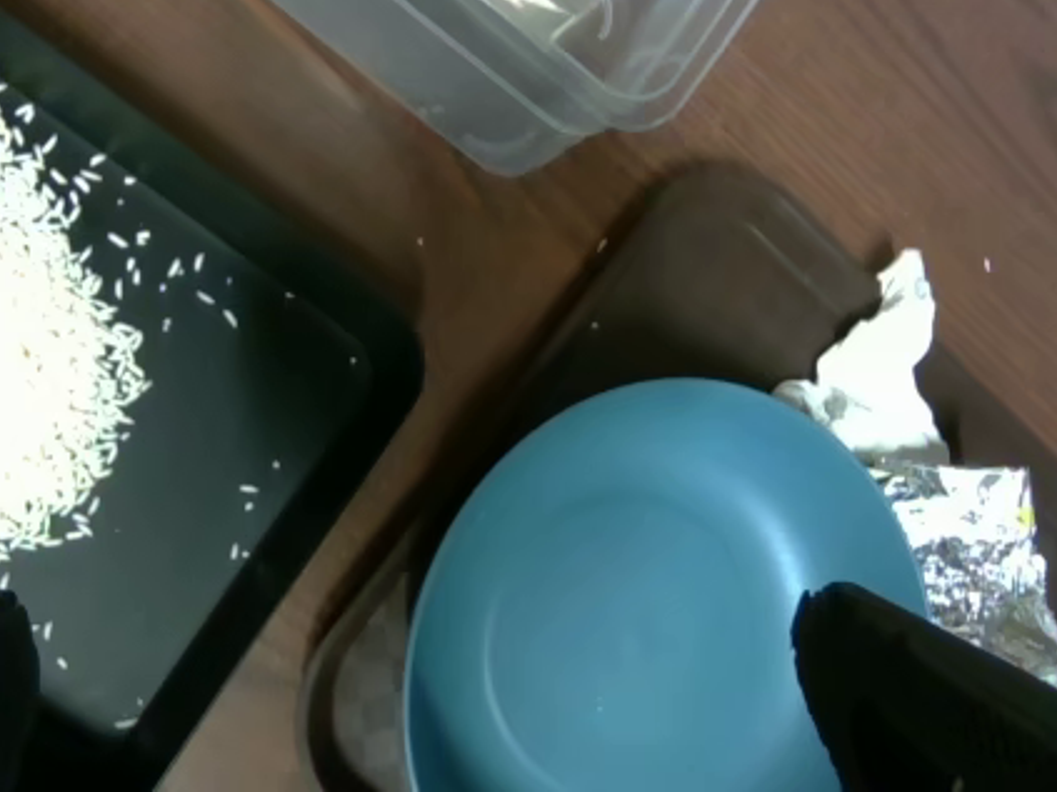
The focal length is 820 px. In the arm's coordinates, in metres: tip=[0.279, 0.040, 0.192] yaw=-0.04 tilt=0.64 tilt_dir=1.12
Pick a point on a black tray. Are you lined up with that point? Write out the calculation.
Black tray: pixel (286, 391)
Spot straight below the gripper: (246, 508)
Error right in the picture ≈ 0.013 m
Error up in the picture ≈ 0.042 m
Picture right, in the arm's axes = (cos(yaw), sin(yaw)) = (cos(-0.04), sin(-0.04)) = (0.999, -0.040)
Picture up, in the arm's axes = (-sin(yaw), cos(yaw)) = (0.040, 0.999)
Move = error right × picture right + error up × picture up = 0.013 × (0.999, -0.040) + 0.042 × (0.040, 0.999) = (0.015, 0.041) m
Goal = tip + move = (0.279, 0.040) + (0.015, 0.041) = (0.294, 0.081) m
Distance to move = √(0.015² + 0.041²) = 0.044 m
Lined up (within 0.02 m)? 0.044 ≥ 0.02, so no
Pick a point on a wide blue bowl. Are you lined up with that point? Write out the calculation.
Wide blue bowl: pixel (680, 505)
Spot straight below the gripper: (246, 508)
Error right in the picture ≈ 0.170 m
Error up in the picture ≈ -0.001 m
Picture right, in the arm's axes = (cos(yaw), sin(yaw)) = (cos(-0.04), sin(-0.04)) = (0.999, -0.040)
Picture up, in the arm's axes = (-sin(yaw), cos(yaw)) = (0.040, 0.999)
Move = error right × picture right + error up × picture up = 0.170 × (0.999, -0.040) + (-0.001) × (0.040, 0.999) = (0.170, -0.008) m
Goal = tip + move = (0.279, 0.040) + (0.170, -0.008) = (0.449, 0.032) m
Distance to move = √(0.170² + (-0.008)²) = 0.170 m
Lined up (within 0.02 m)? 0.170 ≥ 0.02, so no
